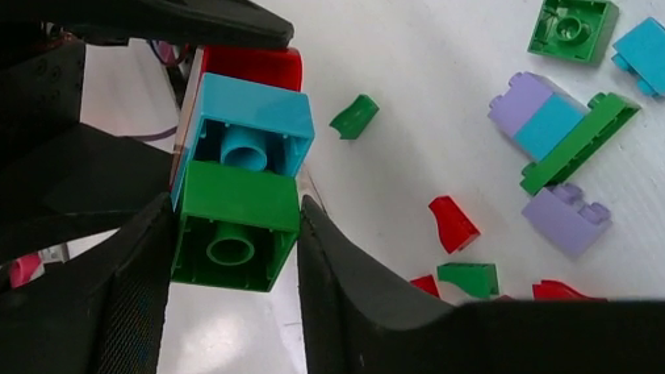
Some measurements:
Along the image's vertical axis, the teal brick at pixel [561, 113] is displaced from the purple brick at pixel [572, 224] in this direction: up.
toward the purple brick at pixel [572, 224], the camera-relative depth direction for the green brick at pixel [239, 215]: farther
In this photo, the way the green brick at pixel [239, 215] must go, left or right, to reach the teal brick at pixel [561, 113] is right.
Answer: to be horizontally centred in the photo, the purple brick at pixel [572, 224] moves left.
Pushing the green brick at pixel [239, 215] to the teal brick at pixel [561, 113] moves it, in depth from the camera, farther
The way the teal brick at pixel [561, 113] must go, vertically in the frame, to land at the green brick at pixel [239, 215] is down.
